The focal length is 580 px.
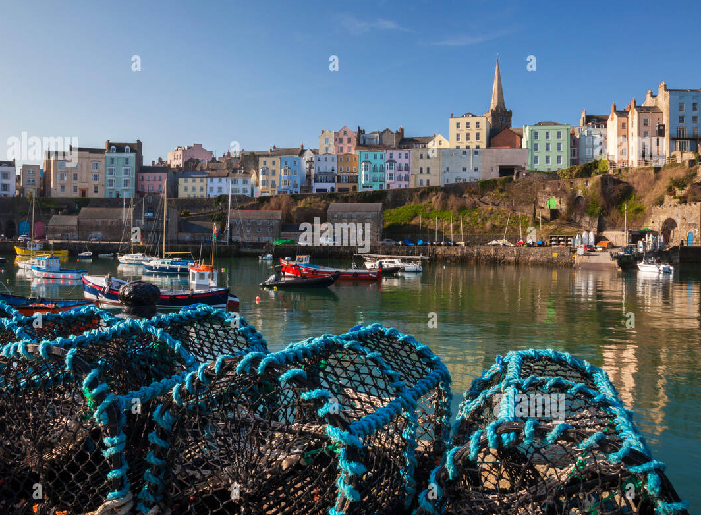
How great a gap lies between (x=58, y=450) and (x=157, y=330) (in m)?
1.08

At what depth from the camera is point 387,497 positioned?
143 inches

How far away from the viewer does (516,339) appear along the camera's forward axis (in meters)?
17.5

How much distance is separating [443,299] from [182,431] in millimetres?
25350

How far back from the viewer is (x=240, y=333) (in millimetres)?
5474

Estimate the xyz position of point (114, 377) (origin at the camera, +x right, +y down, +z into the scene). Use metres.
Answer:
(-1.74, 0.88, 4.19)

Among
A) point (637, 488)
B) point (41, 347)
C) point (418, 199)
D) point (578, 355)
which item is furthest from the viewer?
point (418, 199)

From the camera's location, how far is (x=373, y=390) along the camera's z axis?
990cm

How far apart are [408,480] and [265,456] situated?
97 cm

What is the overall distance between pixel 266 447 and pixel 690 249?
5941cm

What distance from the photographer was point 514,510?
3291mm

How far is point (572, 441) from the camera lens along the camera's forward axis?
3.20 metres

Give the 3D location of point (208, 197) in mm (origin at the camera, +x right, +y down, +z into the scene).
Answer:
(-18810, -7890, 75823)

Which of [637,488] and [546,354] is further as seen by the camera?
[546,354]

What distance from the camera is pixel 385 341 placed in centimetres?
522

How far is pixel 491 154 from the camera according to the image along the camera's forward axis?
78.7 metres

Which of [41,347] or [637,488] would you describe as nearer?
[637,488]

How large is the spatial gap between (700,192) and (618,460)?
6535 cm

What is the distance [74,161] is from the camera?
78.8 meters

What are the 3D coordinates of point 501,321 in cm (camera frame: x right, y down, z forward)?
(559, 238, 2143)

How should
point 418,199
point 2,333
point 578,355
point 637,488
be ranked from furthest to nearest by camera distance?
point 418,199 → point 578,355 → point 2,333 → point 637,488

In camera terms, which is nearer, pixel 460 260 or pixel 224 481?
pixel 224 481

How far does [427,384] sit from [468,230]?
64837 millimetres
